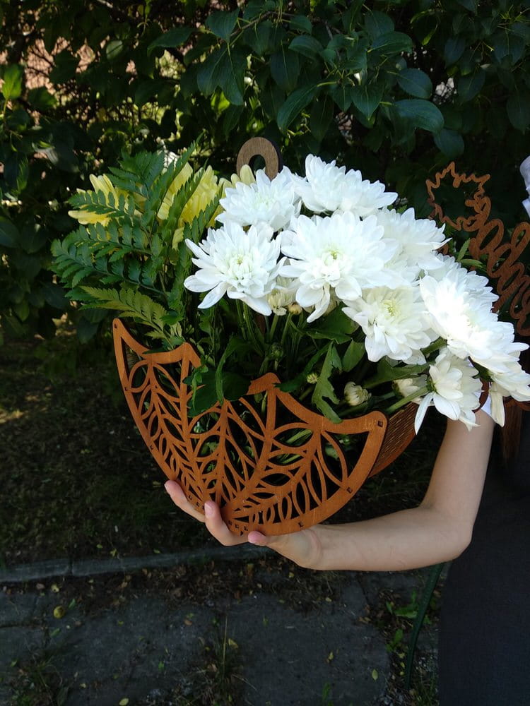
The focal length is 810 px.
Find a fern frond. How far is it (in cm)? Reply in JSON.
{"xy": [127, 305], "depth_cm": 73.3}
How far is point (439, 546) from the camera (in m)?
0.98
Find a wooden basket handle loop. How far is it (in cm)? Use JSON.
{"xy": [262, 152], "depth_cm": 77.1}
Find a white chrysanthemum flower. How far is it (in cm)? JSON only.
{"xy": [335, 260], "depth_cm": 63.7}
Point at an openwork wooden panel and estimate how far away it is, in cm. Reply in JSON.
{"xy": [251, 444], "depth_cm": 74.9}
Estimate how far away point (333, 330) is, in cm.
66.5
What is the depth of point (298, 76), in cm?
106.1
